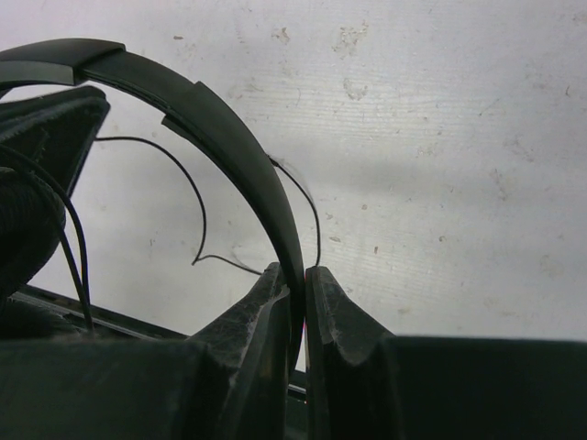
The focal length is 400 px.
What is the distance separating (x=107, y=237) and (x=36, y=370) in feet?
1.77

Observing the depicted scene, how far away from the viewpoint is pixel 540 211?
1.085 ft

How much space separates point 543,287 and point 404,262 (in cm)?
12.1

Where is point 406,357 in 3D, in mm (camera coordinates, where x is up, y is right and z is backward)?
(-11, 9, -32)

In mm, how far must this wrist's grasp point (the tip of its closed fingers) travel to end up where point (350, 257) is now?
259

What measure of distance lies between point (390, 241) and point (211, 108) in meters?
0.31

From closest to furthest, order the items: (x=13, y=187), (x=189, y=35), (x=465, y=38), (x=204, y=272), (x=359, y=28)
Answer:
(x=13, y=187) < (x=465, y=38) < (x=359, y=28) < (x=189, y=35) < (x=204, y=272)

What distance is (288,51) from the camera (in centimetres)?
39.2

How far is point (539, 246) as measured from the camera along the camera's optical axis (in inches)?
13.20

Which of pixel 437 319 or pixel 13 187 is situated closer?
pixel 13 187

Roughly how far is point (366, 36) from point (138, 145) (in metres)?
0.29

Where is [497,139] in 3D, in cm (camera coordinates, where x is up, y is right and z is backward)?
(6.9, 17.5, -33.5)

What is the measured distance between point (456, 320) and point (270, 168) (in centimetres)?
32.5

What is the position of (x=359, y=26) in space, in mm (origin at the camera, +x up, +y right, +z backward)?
(178, 61, -363)

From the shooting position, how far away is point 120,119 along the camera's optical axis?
0.48 m

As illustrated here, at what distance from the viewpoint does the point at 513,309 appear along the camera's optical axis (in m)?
0.35

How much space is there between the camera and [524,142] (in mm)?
327

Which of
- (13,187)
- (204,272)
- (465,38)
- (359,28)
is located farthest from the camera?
(204,272)

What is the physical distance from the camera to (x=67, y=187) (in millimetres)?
253

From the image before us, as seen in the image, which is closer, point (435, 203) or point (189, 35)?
point (435, 203)

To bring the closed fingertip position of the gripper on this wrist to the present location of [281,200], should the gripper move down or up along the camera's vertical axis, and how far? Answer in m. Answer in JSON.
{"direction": "up", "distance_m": 0.024}

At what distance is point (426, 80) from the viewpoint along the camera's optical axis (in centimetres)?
34.8

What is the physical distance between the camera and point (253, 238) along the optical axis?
17.36 inches

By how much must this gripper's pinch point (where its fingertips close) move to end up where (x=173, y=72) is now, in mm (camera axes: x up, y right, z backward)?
(55, -31, 49)

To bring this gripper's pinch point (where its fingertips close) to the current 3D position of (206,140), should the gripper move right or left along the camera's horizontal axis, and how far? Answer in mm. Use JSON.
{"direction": "left", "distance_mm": 22}

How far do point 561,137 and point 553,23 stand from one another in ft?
0.29

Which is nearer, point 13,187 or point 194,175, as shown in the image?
point 13,187
